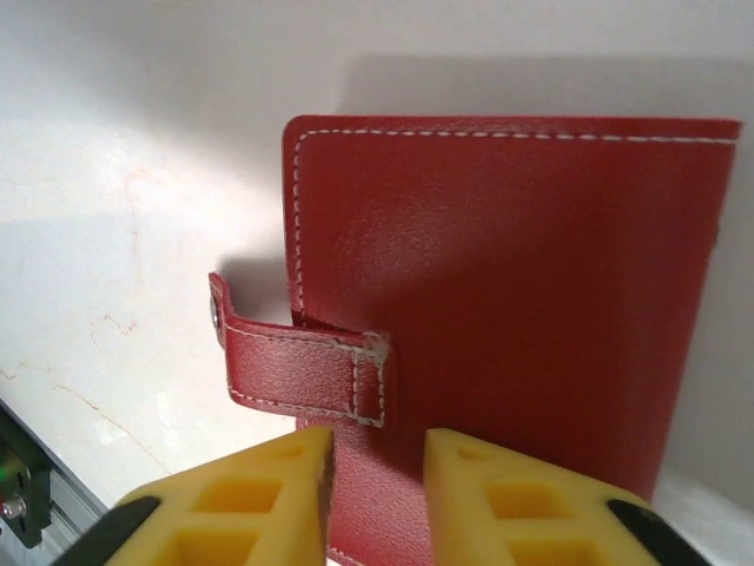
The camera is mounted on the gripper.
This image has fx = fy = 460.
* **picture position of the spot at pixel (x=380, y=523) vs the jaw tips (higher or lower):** Lower
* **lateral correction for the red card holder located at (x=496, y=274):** Right
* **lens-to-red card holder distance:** 79 mm
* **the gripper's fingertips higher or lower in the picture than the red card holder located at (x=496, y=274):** Lower
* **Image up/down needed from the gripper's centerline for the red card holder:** Up
